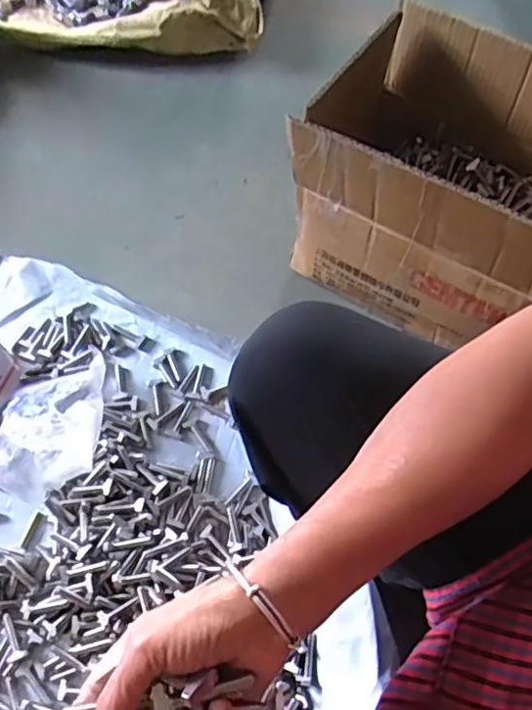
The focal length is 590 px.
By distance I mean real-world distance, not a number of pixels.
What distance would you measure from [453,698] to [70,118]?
1.023 meters

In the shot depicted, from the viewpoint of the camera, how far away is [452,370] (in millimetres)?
326

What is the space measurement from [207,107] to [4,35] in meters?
0.394

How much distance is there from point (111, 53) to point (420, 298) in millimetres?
731

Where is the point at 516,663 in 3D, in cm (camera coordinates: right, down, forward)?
(15.1, 18.5, 32.3)

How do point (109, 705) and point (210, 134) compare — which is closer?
point (109, 705)

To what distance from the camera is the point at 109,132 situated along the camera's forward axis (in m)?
1.018

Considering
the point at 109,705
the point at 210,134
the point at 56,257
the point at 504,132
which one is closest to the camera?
the point at 109,705

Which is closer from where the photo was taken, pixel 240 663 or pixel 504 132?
pixel 240 663

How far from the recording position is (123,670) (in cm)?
28.2

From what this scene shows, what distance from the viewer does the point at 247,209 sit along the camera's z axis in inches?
37.92

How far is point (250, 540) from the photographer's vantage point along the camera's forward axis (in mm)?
664

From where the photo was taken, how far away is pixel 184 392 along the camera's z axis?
2.599ft

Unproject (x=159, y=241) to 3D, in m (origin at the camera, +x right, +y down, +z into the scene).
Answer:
(-0.154, -0.163, 0.906)

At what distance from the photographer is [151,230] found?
0.908 m

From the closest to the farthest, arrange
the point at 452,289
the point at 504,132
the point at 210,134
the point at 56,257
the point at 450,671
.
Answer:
the point at 450,671
the point at 452,289
the point at 504,132
the point at 56,257
the point at 210,134

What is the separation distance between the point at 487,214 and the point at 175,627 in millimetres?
472

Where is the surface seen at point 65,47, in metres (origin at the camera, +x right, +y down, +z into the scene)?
(-0.345, -0.527, 1.125)

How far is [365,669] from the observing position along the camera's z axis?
549 mm

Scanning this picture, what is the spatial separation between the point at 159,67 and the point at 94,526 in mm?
794

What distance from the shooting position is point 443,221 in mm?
622

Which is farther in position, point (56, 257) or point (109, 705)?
point (56, 257)

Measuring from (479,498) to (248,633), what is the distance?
148mm
